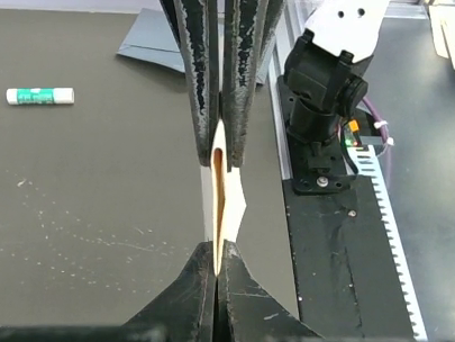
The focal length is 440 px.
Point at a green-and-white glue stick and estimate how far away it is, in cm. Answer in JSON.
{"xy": [63, 95], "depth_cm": 57.2}
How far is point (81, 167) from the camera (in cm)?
53.1
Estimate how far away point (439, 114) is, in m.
0.619
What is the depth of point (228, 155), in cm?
11.2
